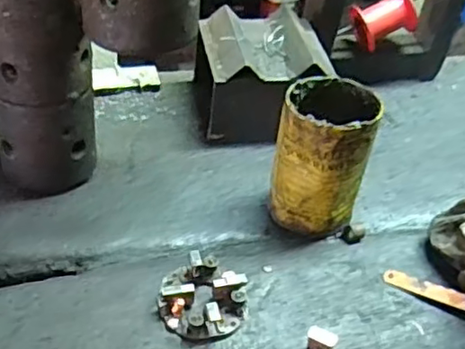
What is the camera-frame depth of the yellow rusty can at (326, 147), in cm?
52.9
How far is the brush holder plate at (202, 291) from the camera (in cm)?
48.1
